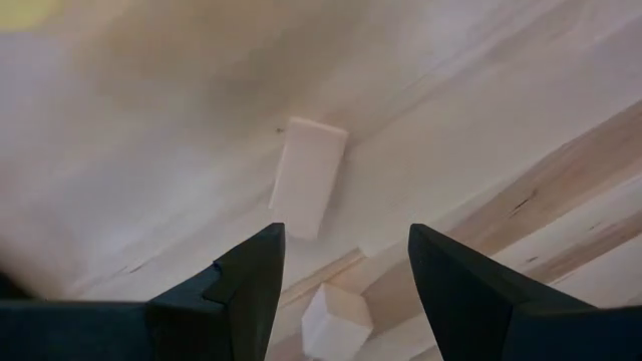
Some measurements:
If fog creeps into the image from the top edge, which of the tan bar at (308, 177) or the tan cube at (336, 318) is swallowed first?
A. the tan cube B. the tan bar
B
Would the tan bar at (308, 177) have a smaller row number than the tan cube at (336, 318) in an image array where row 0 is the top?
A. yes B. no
A
